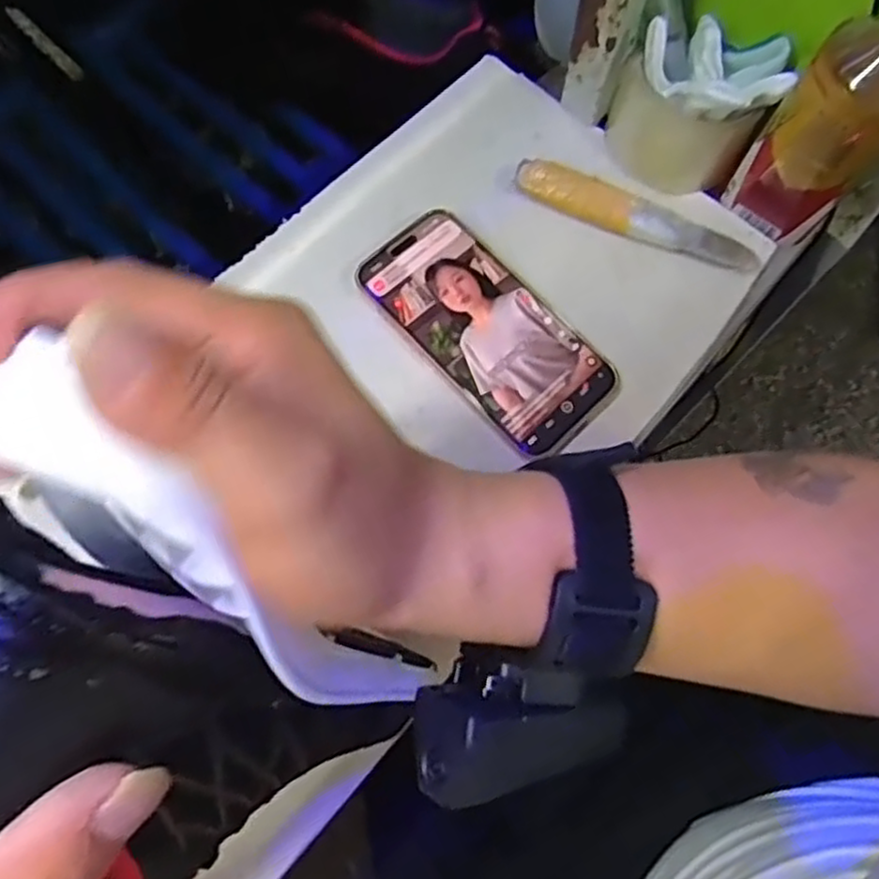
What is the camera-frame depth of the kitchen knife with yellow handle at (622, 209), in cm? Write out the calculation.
Edges: (516, 171), (759, 267)
True size across the view ≈ 17.4 cm
Size in pixels = √((759 − 516)² + (267 − 171)²) = 261 px
Focal length ≈ 740 px
Distance = focal length × true size / size in pixels = 740 × 17.4 / 261 = 49.3 cm
